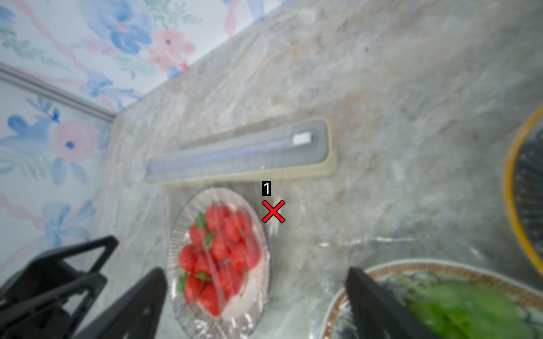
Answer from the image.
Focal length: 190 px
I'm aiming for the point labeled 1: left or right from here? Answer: right
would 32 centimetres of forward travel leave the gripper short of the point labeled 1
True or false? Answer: False
